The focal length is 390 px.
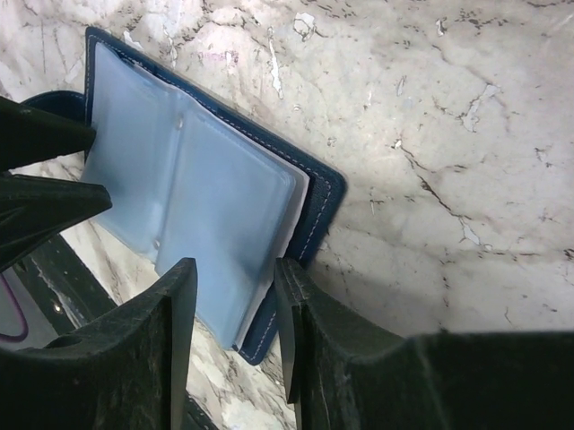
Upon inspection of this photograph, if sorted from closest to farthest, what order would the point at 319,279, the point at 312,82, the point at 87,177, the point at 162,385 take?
the point at 162,385 → the point at 312,82 → the point at 319,279 → the point at 87,177

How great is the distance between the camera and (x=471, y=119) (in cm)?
10.4

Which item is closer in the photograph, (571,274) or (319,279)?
(571,274)

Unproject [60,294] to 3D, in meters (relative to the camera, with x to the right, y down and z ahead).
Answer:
(-0.201, 0.071, 0.328)

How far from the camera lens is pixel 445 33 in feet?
0.336

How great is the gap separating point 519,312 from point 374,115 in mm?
68

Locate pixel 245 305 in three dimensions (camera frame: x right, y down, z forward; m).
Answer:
(-0.018, 0.039, 0.164)

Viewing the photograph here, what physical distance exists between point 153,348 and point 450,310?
0.087 metres

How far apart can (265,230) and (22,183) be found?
107mm

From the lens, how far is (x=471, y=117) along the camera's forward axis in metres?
0.104

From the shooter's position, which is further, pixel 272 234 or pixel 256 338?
pixel 256 338

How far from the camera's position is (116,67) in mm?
177

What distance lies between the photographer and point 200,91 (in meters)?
0.158

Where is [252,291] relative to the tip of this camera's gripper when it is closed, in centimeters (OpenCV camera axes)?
(0.5, 1.2, 1.1)

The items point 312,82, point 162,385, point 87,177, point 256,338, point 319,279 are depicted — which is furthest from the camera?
point 87,177

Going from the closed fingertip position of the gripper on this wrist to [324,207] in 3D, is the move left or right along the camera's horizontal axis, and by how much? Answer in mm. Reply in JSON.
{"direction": "right", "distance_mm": 32}

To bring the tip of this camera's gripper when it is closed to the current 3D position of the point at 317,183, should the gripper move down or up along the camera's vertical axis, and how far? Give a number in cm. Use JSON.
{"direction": "up", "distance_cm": 3.0}

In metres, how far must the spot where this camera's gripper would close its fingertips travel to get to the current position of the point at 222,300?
0.031

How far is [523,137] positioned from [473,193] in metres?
0.018

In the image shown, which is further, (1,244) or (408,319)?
(1,244)

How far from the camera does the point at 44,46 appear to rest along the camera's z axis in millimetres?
231

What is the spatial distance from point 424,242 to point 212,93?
9.9 centimetres

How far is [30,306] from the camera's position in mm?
396

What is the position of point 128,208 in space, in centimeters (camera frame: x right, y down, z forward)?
(-8.5, -0.4, 20.2)

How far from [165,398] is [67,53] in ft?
0.689

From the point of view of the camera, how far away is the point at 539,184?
99 mm

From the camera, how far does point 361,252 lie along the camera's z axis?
0.134 metres
